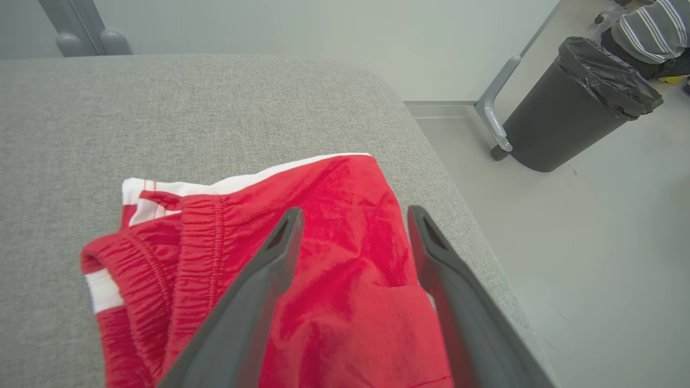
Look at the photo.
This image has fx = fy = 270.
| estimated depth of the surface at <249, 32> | 0.51 m |
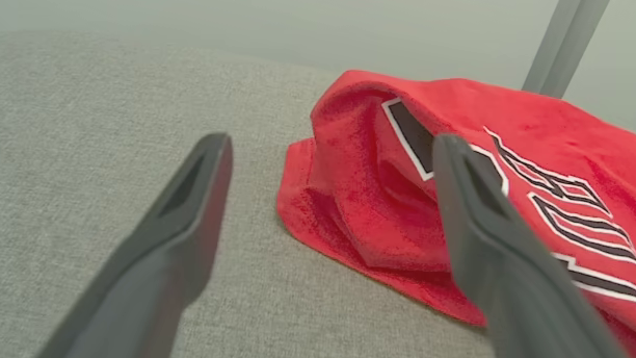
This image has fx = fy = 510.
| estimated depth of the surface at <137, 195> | 0.28 m |
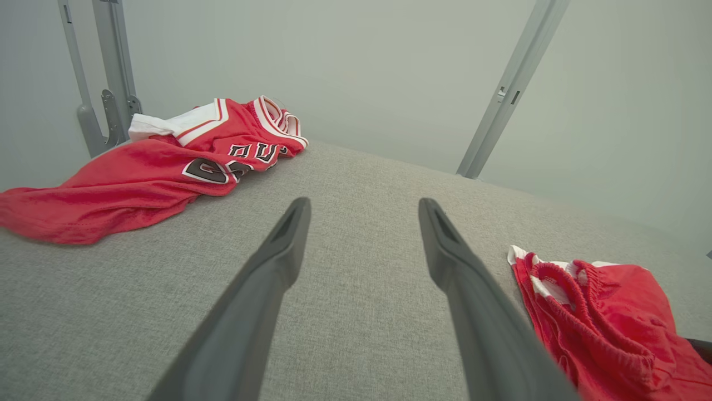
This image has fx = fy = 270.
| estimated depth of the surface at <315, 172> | 0.37 m |
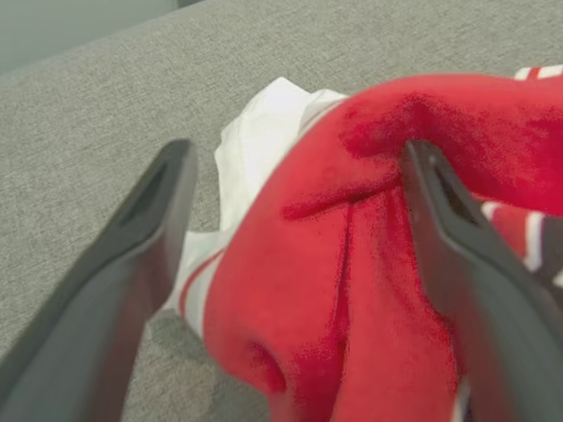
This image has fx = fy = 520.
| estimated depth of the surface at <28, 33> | 0.52 m |
